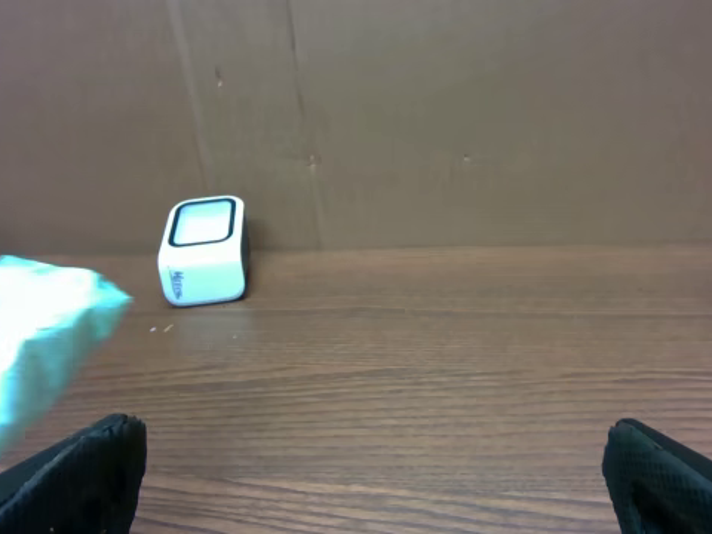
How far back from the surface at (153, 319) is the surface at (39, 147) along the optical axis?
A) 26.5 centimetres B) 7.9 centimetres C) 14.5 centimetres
C
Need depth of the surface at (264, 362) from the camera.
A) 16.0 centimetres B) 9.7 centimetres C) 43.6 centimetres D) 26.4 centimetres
C
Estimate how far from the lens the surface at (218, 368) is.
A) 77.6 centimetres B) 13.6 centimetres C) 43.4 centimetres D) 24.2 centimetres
C
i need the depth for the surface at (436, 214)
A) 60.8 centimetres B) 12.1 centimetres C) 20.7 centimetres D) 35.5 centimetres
A
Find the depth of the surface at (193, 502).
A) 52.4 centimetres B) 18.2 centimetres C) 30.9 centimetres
C
